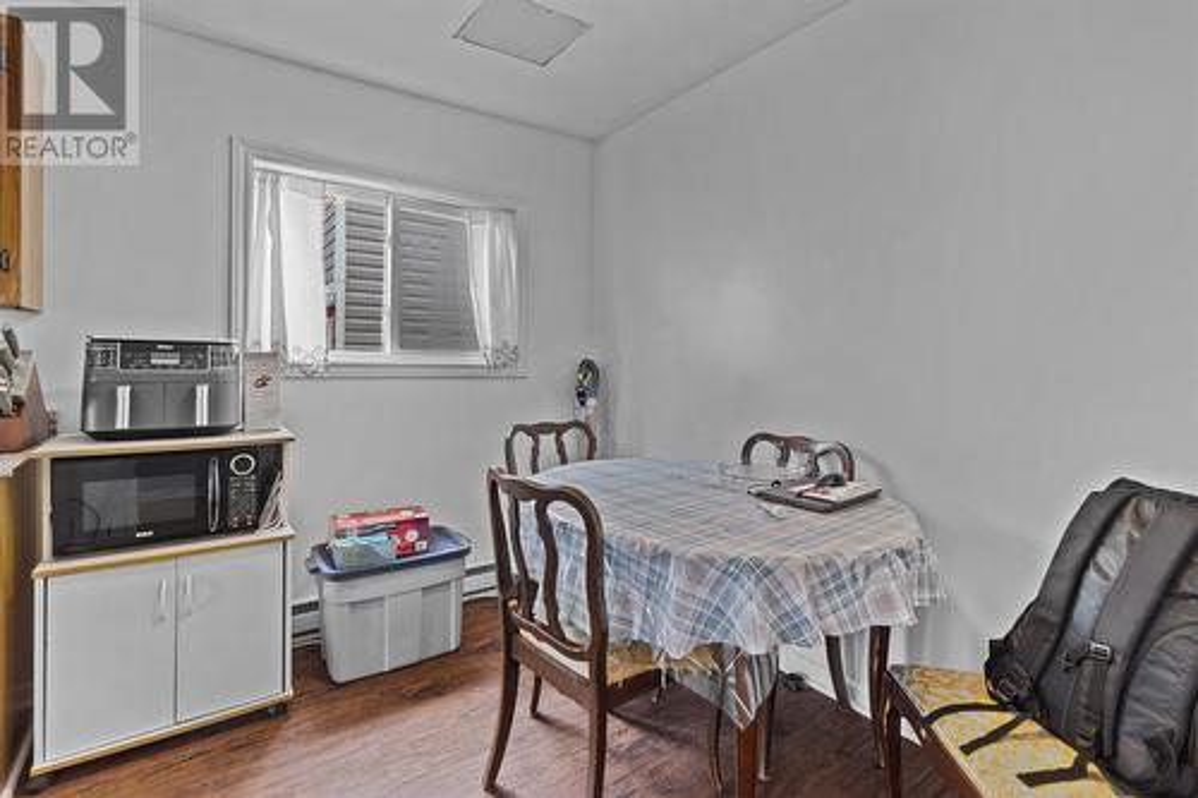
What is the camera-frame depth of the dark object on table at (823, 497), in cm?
173.8
